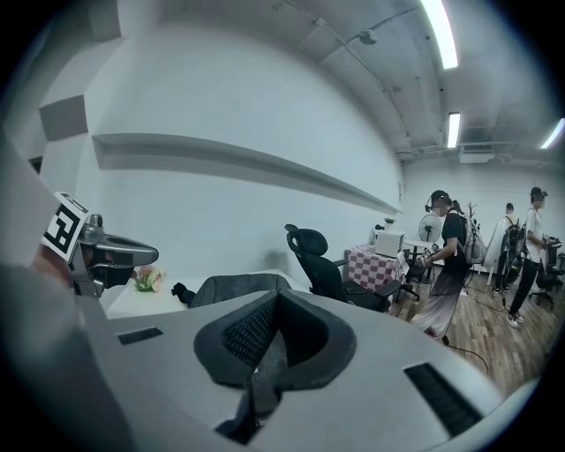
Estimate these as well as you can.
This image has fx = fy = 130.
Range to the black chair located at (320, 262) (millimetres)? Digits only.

621

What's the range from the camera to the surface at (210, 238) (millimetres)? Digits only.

771

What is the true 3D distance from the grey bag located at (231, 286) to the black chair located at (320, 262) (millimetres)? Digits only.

416

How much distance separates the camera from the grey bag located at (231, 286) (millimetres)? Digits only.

423

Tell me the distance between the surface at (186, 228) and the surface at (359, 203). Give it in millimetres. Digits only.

2039

